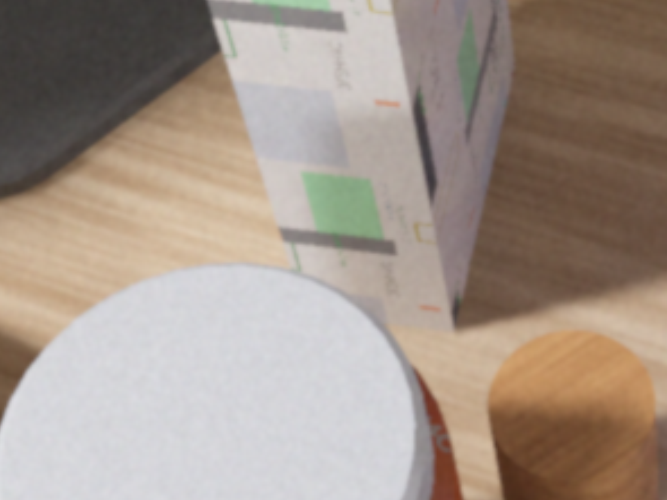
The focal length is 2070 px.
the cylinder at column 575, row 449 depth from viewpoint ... 0.448 m.
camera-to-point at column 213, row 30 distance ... 0.575 m.
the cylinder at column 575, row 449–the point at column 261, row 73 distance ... 0.105 m.
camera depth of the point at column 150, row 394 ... 0.377 m.
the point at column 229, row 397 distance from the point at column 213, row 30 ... 0.220 m.
